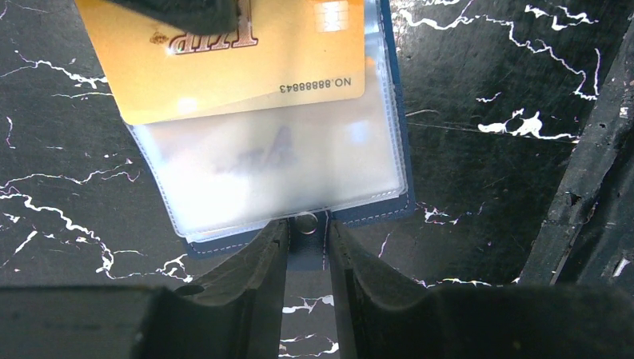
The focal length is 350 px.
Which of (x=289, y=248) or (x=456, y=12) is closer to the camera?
(x=456, y=12)

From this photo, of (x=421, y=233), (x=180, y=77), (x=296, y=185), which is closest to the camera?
(x=180, y=77)

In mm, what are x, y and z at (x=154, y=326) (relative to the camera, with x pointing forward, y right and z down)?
(33, -16, 14)

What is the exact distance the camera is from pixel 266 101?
120 millimetres

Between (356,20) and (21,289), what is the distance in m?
0.11

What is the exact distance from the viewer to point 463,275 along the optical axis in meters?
0.17

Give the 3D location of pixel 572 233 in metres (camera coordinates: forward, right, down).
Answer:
(0.174, 0.129, 0.027)

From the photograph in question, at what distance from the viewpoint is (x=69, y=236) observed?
0.15 m

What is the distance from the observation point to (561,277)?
7.26 inches

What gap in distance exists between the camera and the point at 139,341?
0.03 meters

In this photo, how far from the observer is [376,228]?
15.9 centimetres

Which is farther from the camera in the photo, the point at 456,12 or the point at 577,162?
the point at 577,162

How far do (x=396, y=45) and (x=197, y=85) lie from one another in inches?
2.86

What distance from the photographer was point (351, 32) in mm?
111

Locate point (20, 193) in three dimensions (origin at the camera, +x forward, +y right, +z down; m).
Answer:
(0.145, -0.128, 0.006)

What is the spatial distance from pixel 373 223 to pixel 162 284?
0.351ft

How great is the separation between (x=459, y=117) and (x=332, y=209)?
0.06m

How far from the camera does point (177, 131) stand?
125 mm

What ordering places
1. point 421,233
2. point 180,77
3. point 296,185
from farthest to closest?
1. point 421,233
2. point 296,185
3. point 180,77

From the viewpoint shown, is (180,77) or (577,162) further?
(577,162)

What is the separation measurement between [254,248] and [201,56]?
63 mm

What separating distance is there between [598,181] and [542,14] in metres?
0.09

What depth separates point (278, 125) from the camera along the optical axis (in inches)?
4.93
